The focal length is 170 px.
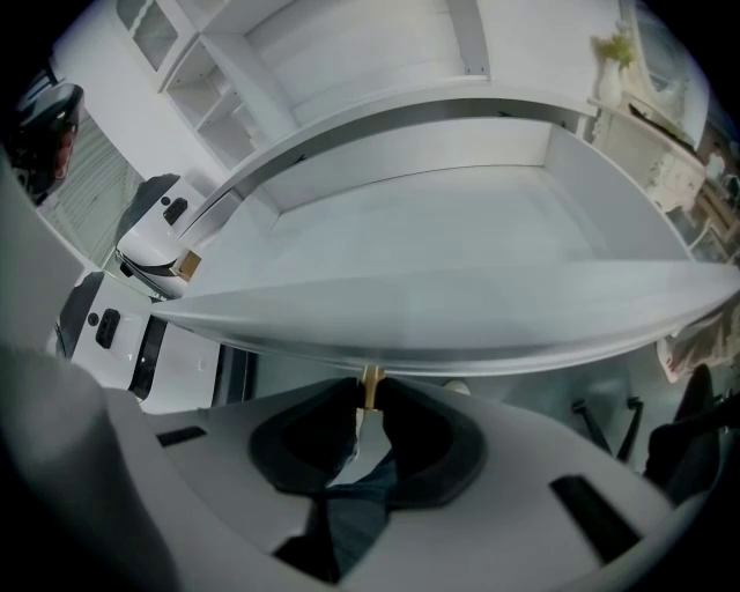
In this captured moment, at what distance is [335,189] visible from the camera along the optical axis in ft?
0.968

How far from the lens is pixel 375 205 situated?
23.7 cm

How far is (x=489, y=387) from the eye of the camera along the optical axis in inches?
22.63

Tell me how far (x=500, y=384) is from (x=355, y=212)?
804mm

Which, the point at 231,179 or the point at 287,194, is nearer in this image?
the point at 231,179

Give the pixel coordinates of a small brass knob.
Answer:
[370, 383]

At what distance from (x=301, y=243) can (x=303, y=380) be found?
32.63 inches

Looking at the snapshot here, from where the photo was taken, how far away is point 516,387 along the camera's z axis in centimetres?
53.2

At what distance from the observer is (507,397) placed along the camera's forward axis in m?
0.533

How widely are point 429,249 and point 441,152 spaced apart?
0.184 meters

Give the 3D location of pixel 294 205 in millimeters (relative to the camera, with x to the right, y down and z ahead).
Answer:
(-160, -190, 333)

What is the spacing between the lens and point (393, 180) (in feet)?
0.863

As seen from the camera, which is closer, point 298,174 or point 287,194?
point 298,174

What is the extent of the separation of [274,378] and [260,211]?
0.945 meters

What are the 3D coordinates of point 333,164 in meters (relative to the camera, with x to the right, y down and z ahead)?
(-0.061, -0.221, 0.255)

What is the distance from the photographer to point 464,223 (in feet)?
0.552

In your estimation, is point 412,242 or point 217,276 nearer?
point 412,242

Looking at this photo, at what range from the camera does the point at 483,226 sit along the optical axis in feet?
0.520

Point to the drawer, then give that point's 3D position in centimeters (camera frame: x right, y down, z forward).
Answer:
(464, 231), at (10.0, -6.6, 16.5)
